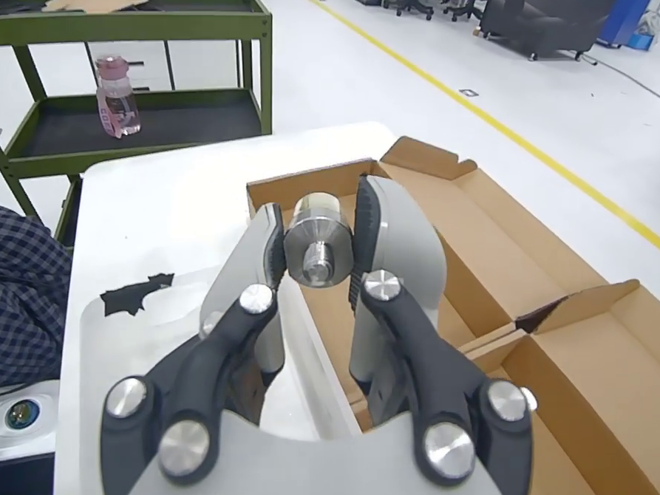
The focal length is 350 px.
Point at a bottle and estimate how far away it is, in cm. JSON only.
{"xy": [119, 115], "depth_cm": 97.3}
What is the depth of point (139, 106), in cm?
108.5
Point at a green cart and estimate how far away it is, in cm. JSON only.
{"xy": [60, 137], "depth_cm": 94.3}
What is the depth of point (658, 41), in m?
4.04
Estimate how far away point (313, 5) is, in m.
3.75
